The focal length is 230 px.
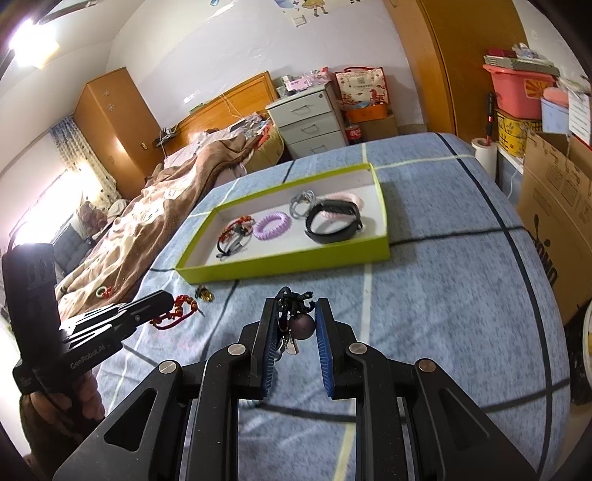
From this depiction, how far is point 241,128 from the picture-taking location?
1459 mm

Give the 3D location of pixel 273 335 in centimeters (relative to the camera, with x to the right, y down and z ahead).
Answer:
(-0.9, 3.6, 9.0)

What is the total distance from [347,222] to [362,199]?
4.1cm

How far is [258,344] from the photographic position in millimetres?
77

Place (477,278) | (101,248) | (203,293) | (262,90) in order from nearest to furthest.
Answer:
(477,278), (203,293), (101,248), (262,90)

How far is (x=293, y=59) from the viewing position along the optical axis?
129.7 centimetres

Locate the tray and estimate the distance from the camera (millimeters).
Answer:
(289, 265), 231 millimeters

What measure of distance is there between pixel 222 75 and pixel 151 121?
104.8cm

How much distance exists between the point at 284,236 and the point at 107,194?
9.613 ft

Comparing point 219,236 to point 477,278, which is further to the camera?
point 219,236

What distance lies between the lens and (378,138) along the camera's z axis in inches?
56.11

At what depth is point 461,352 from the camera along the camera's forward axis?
0.117m

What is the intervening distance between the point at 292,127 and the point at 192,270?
4.261 ft

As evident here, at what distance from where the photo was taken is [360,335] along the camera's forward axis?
16.5cm

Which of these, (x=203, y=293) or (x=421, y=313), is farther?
(x=203, y=293)

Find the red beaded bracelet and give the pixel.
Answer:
[178, 309]

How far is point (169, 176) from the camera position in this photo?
158.4cm

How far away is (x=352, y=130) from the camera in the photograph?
135.7 centimetres

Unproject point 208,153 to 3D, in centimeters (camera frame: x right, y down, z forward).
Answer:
(-42.1, -46.7, 99.2)
